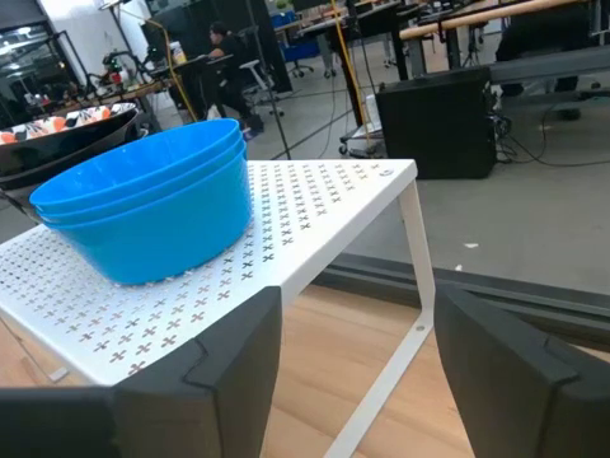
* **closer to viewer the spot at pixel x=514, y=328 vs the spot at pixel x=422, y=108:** The spot at pixel x=514, y=328
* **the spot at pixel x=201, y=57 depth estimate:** 14.6 ft
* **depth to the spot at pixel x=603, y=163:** 7.4 ft
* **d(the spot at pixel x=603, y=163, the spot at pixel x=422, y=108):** 3.5 ft
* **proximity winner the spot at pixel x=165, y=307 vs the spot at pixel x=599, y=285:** The spot at pixel x=165, y=307
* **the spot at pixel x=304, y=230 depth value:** 0.8 ft
